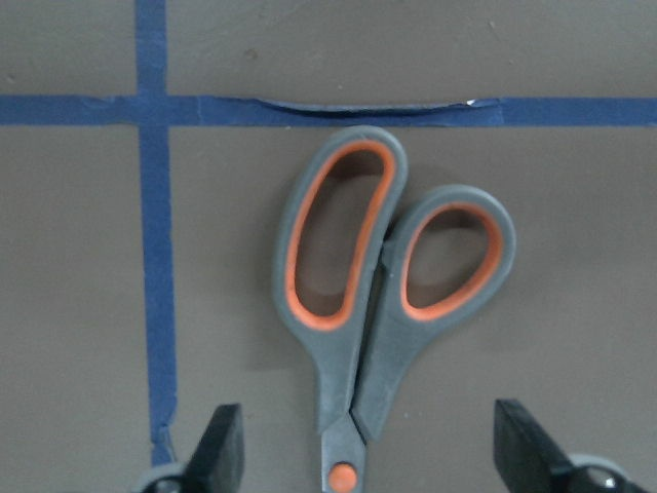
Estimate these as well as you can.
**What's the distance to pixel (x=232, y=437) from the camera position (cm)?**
13.3 centimeters

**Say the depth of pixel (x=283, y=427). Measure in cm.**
17.4 centimeters

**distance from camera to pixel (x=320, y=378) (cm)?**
16.8 centimeters

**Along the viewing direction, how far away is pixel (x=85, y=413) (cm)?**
16.8 centimeters

